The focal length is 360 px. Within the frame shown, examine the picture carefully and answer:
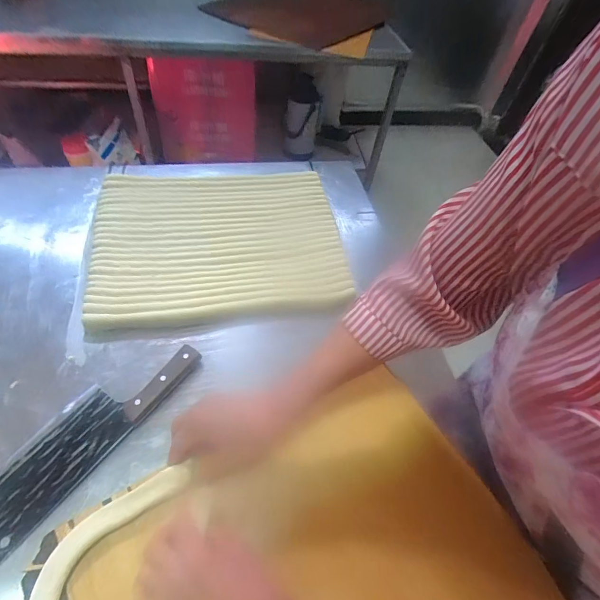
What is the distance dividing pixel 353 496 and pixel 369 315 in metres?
0.222

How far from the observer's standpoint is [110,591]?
0.348m

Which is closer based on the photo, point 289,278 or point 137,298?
point 137,298

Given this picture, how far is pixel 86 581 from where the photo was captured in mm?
349

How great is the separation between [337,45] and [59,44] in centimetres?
93.2

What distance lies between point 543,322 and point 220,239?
508 mm

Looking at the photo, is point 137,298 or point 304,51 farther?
point 304,51

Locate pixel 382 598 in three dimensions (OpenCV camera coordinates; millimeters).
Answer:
(85, 309, 375)

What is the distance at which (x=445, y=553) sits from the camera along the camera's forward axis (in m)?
0.397

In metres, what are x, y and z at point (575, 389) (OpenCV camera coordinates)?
(0.165, 0.054, 0.217)

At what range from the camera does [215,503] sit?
0.395 m

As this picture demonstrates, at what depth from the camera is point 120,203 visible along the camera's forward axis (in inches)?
25.86

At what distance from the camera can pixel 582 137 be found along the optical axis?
20.5cm

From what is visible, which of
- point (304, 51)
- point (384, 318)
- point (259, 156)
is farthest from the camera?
point (259, 156)

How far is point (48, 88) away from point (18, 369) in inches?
61.88

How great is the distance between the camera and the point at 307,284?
58.9cm

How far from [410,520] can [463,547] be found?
0.060 meters

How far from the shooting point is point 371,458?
0.450 metres

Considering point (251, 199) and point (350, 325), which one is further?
point (251, 199)

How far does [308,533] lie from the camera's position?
1.320 feet

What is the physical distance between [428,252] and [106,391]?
1.368 ft

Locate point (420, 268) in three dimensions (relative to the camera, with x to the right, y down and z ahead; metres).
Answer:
(0.115, -0.030, 0.347)

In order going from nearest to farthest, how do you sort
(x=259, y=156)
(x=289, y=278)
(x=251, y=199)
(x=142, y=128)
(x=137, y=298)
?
(x=137, y=298)
(x=289, y=278)
(x=251, y=199)
(x=142, y=128)
(x=259, y=156)
